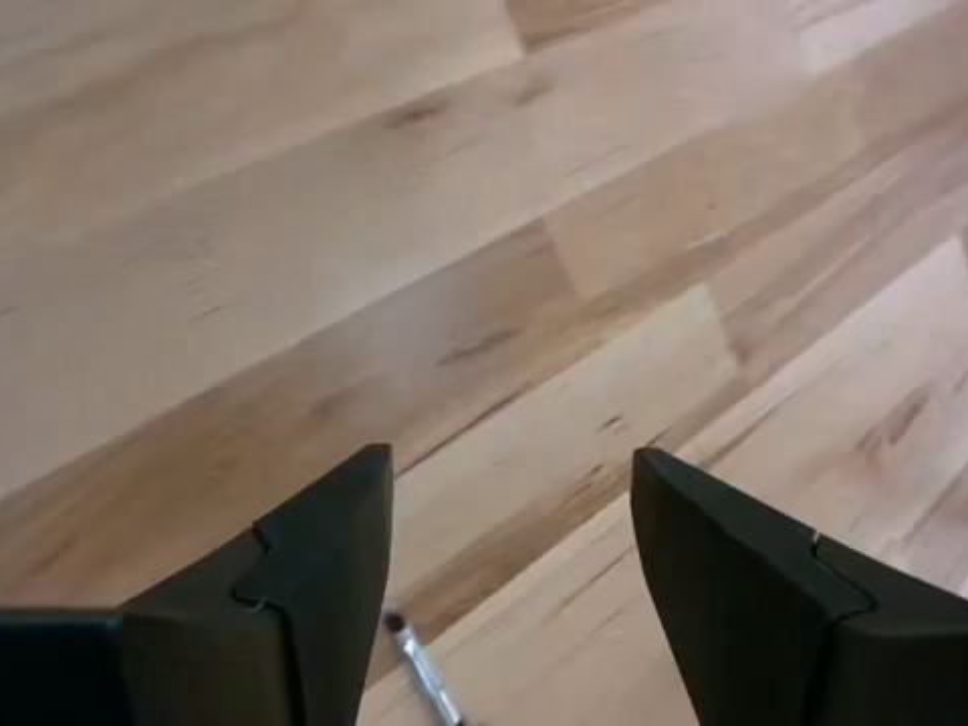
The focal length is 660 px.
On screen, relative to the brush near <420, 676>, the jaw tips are higher.
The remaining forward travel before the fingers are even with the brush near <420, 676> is 42mm.
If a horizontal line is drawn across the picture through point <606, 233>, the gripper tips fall below it.
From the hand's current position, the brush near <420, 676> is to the left.
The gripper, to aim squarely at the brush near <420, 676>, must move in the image down.
